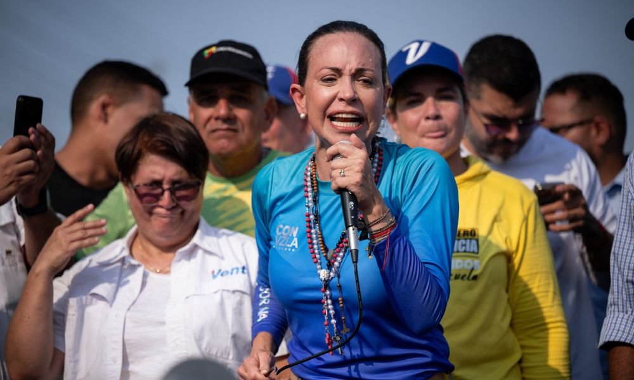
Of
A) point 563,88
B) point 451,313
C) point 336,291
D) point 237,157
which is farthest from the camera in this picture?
point 563,88

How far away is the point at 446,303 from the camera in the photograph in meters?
5.09

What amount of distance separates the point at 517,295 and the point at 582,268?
1700mm

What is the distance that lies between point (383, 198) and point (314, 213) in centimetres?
60

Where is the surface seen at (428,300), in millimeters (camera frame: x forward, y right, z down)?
(4883, 386, 384)

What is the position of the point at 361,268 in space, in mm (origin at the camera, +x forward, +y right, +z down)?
(5187, 162, 291)

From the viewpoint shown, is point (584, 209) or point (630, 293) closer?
point (630, 293)

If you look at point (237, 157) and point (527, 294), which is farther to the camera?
point (237, 157)

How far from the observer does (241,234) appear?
867 cm

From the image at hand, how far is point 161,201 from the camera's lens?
8164mm

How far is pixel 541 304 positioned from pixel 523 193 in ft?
2.55

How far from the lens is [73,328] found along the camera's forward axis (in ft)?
25.8

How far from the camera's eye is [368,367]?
5.30 meters

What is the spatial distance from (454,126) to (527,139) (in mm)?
2141

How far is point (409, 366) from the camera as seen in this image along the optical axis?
5266 mm

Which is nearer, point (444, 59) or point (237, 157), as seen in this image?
point (444, 59)

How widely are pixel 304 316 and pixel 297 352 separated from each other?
0.75 feet

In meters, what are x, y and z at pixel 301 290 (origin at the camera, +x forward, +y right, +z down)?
(5.56, -0.06, 0.40)

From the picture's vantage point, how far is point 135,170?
8297 mm

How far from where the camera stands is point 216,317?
25.7 feet

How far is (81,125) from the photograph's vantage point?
39.1 ft

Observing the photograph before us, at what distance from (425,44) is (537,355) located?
2.17m

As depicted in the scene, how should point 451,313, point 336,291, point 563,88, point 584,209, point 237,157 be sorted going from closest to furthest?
point 336,291 < point 451,313 < point 584,209 < point 237,157 < point 563,88
